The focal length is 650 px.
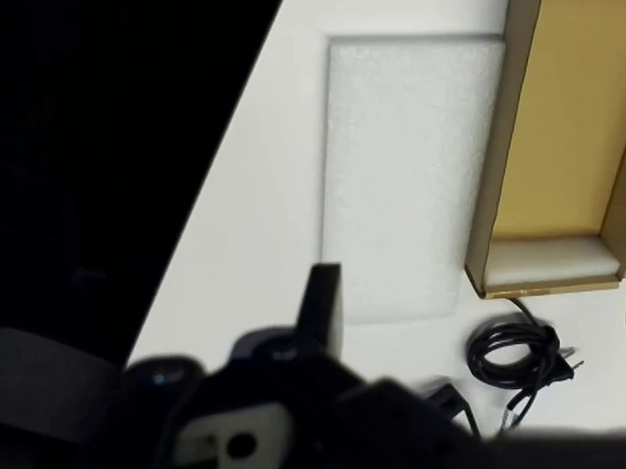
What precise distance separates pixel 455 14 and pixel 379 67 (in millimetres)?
60

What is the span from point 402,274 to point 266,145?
155mm

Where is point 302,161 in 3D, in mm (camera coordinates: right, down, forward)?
(-7, -51, 451)

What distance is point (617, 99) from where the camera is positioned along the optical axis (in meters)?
0.450

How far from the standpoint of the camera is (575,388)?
2.065 feet

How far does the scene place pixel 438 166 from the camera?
45.9cm

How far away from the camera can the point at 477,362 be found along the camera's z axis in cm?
56.6

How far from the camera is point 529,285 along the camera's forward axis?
49.1 cm

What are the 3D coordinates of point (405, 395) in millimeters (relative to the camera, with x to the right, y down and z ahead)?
(14, 24, 95)

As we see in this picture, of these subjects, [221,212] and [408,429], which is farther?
[221,212]

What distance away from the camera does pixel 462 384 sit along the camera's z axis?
59.9cm

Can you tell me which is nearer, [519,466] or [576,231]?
[519,466]

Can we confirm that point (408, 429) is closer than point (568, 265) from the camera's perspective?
Yes

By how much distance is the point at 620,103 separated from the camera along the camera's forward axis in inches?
17.79

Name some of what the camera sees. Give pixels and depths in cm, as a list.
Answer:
- counter (247,178): 45.3 cm
- brown box (582,98): 44.8 cm
- white strip (551,261): 50.0 cm
- foam (401,169): 45.8 cm

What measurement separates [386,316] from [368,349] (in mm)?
43

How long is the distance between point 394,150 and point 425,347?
20.2 centimetres

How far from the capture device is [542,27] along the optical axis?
0.414 m
